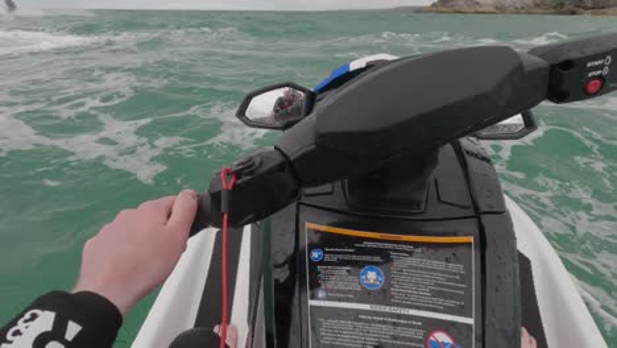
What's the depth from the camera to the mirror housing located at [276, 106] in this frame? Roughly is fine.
It's 1.4 m away.
